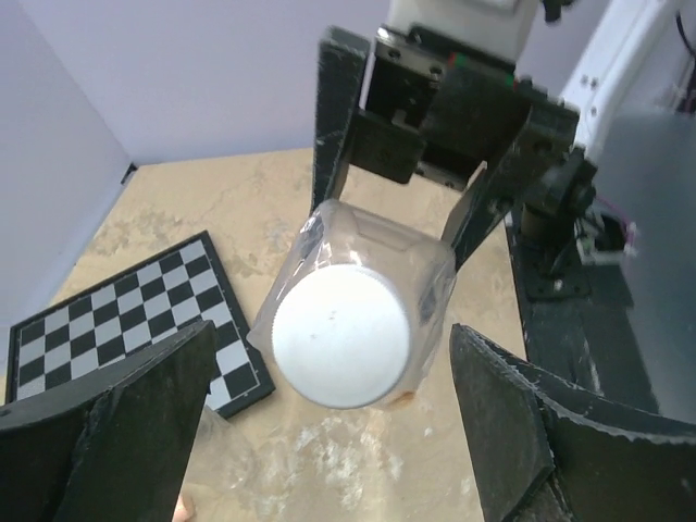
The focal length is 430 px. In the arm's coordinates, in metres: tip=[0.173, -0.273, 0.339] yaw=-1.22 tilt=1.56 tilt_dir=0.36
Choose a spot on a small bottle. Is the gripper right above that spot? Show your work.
Small bottle: pixel (351, 315)
Where the gripper would land: (424, 518)
Error right in the image ≈ 0.015 m, after correcting for the viewing angle (in raw pixels, the point is left of the landing spot)
Error up in the image ≈ -0.015 m, after correcting for the viewing angle (in raw pixels, the point is above the landing spot)
Image right, in the arm's axes = (cos(yaw), sin(yaw)) = (cos(-1.22), sin(-1.22)) = (0.344, -0.939)
Image up, in the arm's axes = (-sin(yaw), cos(yaw)) = (0.939, 0.344)
Move = error right × image right + error up × image up = 0.015 × (0.344, -0.939) + (-0.015) × (0.939, 0.344) = (-0.009, -0.019) m
New position = tip + move = (0.173, -0.273) + (-0.009, -0.019) = (0.164, -0.292) m
Distance to move = √((-0.009)² + (-0.019)²) = 0.021 m
Lined up (within 0.02 m)? 0.021 ≥ 0.02, so no
